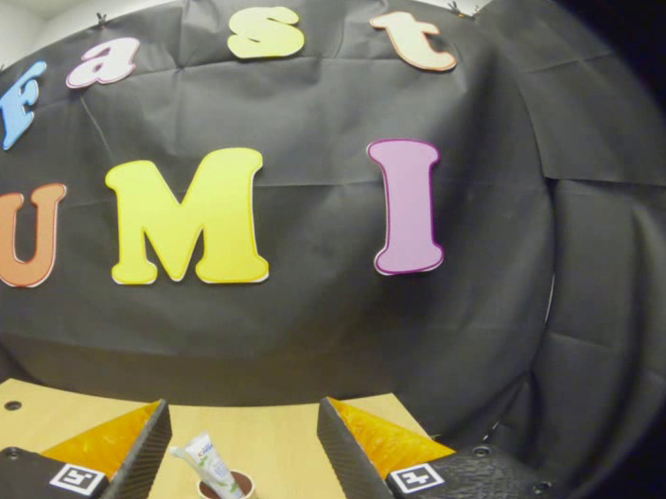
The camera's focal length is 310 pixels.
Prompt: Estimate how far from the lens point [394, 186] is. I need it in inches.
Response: 24.3 inches

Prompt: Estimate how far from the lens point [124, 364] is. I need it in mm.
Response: 494 millimeters

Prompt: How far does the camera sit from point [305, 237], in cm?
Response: 59.9 centimeters

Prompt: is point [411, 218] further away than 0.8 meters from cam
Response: no

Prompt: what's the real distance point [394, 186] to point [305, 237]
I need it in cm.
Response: 22.5 centimeters

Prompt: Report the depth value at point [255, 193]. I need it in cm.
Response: 58.6 centimeters

